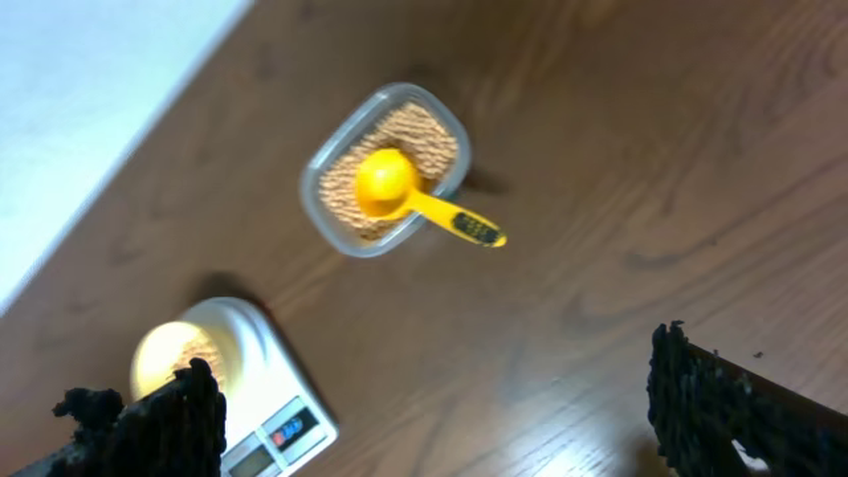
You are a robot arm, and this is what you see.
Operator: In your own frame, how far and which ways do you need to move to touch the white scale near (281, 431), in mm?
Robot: 155 millimetres left, 322 millimetres down, 268 millimetres forward.
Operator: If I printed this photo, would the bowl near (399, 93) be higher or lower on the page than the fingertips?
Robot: Higher.
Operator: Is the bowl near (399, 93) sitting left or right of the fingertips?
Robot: Left.
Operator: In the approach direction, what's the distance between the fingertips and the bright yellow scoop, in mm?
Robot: 314 millimetres.
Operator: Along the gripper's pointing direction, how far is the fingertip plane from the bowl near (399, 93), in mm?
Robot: 346 millimetres.
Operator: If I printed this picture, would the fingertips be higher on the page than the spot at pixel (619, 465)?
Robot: Yes.
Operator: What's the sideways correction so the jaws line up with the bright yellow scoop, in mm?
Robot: 30 millimetres left.
